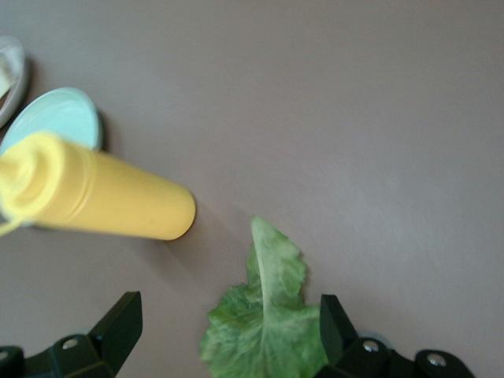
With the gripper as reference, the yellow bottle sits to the left.
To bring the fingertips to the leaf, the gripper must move 2.0 centimeters to the right, 7.8 centimeters down and 9.7 centimeters forward.
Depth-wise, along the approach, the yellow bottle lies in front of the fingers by 3.5 centimeters.
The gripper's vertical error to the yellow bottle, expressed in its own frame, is 6.0 centimeters up.
